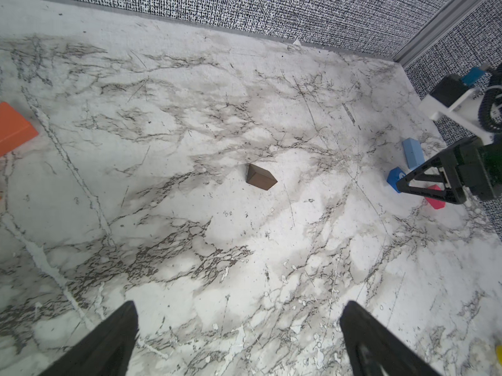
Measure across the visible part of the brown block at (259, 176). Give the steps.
Real size ≈ 3.4 cm
Endpoints: (248, 172), (275, 183)
Apparent size = √((275 − 248)² + (183 − 172)²) = 29 px
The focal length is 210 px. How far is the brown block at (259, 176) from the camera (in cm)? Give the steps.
Depth = focal length × real size ÷ apparent size = 210 × 3.4 ÷ 29 = 24.6 cm
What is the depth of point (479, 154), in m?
0.244
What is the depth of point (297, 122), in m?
0.329
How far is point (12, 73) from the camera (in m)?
0.205
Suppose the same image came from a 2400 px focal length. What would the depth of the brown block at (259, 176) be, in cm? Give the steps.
Depth = focal length × real size ÷ apparent size = 2400 × 3.4 ÷ 29 = 281.4 cm
